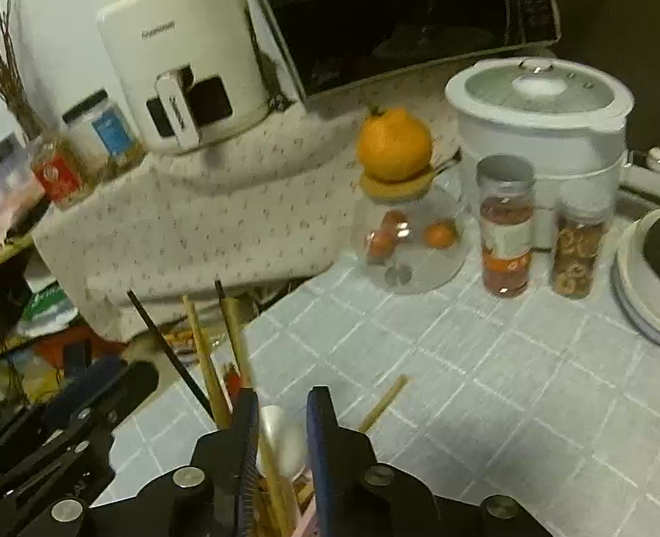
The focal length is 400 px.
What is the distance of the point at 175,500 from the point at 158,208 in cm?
65.5

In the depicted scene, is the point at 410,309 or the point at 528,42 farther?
the point at 528,42

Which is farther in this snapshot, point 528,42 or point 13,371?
point 13,371

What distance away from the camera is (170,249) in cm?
68.3

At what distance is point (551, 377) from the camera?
0.34 meters

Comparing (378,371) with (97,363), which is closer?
(97,363)

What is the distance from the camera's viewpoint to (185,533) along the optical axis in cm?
6.0

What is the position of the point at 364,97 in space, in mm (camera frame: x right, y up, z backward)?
(59, 267, -587)

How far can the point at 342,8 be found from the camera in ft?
1.50

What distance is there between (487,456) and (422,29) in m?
0.54

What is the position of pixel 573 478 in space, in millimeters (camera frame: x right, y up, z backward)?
(213, -170, -260)

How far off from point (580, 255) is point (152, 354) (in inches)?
35.11

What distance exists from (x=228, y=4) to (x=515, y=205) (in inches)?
20.19

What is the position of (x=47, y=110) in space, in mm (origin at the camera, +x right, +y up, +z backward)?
(-648, 391, -719)

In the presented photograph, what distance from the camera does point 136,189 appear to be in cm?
61.9

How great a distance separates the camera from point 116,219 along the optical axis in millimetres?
638

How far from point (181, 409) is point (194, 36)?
0.52m

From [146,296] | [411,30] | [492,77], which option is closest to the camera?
[492,77]

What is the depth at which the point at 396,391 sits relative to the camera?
0.36 m

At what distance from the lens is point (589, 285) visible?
378 millimetres

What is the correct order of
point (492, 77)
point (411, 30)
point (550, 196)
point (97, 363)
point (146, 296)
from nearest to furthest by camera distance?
point (97, 363), point (550, 196), point (492, 77), point (411, 30), point (146, 296)

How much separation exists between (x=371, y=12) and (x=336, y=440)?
21.58 inches

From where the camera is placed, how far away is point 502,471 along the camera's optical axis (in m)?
0.29
